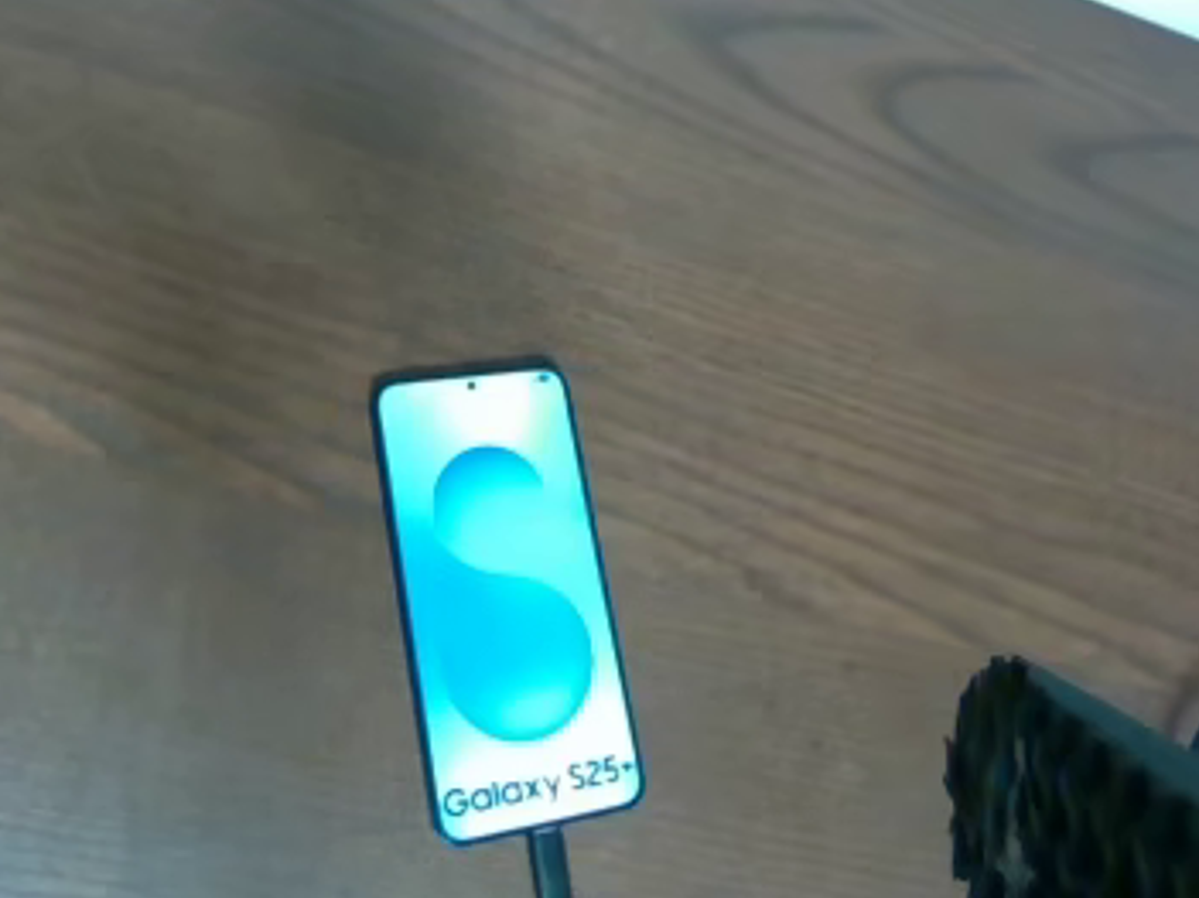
[request] Width of the phone at <520, 694> greater than 10 centimetres? Yes or no?
[reply] no
[request] Give me a length estimate for the phone at <520, 694>.
[reply] 15.9 centimetres
[request] How far away does the phone at <520, 694> sit from the point where this was shot?
[reply] 37.9 centimetres
